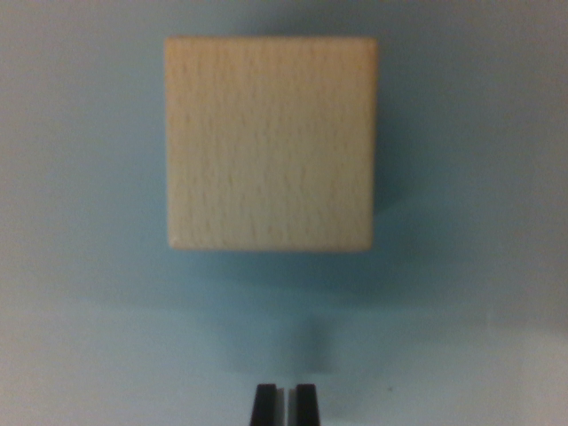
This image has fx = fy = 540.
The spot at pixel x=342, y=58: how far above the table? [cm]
around 4.6 cm
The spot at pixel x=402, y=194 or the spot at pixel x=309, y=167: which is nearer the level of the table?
the spot at pixel x=402, y=194
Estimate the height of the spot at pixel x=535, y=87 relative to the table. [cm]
around 0.0 cm
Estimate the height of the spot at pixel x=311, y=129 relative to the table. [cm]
around 4.5 cm
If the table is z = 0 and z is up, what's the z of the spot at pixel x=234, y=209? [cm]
around 4.5 cm
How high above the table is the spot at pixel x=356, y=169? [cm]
around 4.5 cm
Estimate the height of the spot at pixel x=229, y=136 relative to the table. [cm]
around 4.5 cm
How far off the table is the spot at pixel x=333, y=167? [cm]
around 4.5 cm
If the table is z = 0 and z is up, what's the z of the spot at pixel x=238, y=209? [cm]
around 4.5 cm
